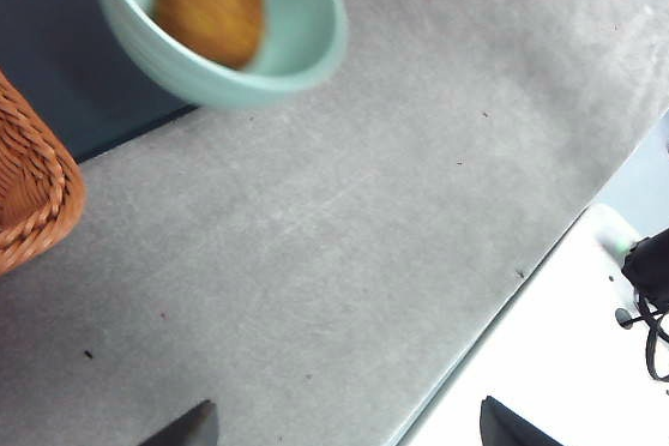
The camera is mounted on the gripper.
Operator: Along the line the hand is pointing, how far ahead of the fingertips does the teal bowl seen at (302, 47) lie (inches)? Roughly is fine.
Robot: 12
Operator: How far to go forward till I'm level with the wicker basket seen at (20, 182) (inches)? Roughly is fine.
Robot: 6
Operator: For the fingers to point straight at the teal bowl seen at (302, 47), how much horizontal and vertical travel is needed (inches)? Roughly is fine. Use signs: + is left and down.
Robot: (1, -4)
Operator: What left-right shift would put the TCP in line with the wicker basket seen at (20, 182) (inches)? Roughly is fine. Count left as positive.
Robot: 6
